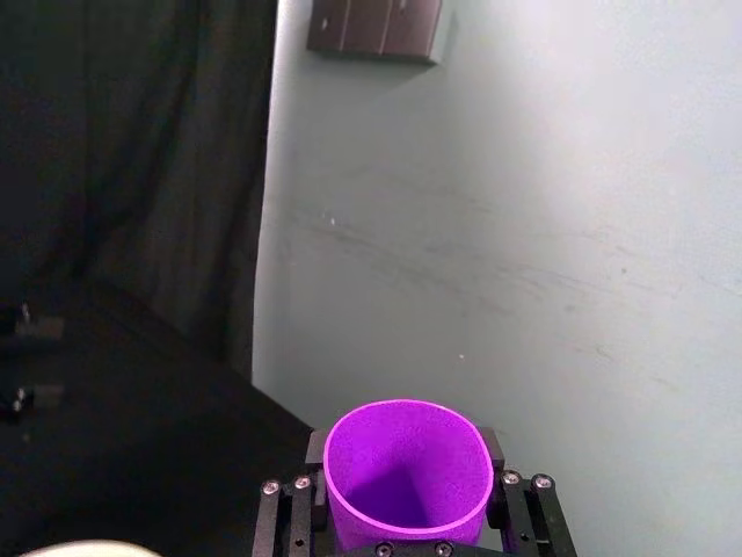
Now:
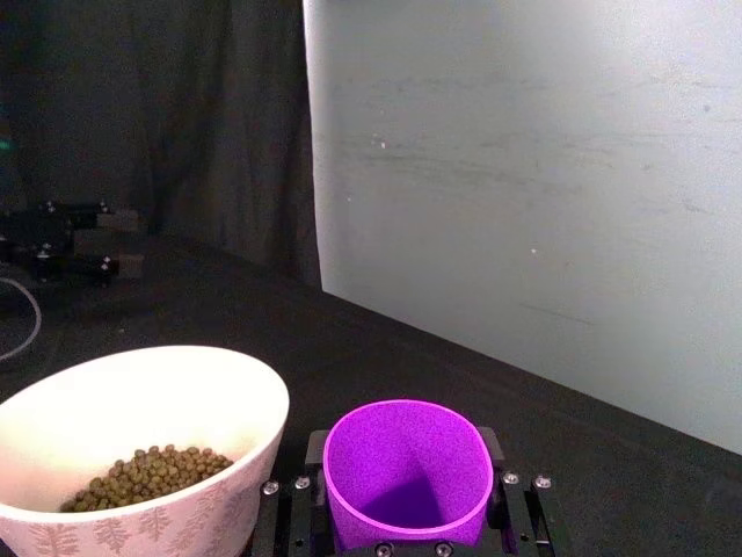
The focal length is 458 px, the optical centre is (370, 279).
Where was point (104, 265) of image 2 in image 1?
[17, 402]
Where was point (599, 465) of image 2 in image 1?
out of view
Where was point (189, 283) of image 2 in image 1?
[112, 362]
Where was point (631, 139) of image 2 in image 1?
[559, 280]
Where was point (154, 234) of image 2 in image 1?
[78, 278]
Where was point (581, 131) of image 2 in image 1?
[517, 261]
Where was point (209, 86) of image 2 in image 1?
[162, 133]
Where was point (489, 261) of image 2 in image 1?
[419, 356]
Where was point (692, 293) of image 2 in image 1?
[593, 426]
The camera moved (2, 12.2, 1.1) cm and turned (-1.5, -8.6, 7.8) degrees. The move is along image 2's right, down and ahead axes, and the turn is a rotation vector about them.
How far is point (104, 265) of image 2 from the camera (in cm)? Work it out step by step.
Match in image 1: (17, 402)
Lens distortion: small
Corrected for the turn = (17, 402) rotated by (1.5, 8.6, -7.8) degrees = (134, 416)
Parallax in y = 416 - 265 = 151 px
Pixels from centre = 416 - 279 = 137 px
Depth = (focal length * move down - pixels from centre * move ahead) / parallax = (458 * 12.2 - 137 * 1.1) / 151 = (5587.6 - 150.7) / 151 = 5436.9 / 151 = 36.0 cm
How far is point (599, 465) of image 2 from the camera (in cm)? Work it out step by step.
Match in image 1: out of view, so can't triangulate
Depth ~ 30.3 cm
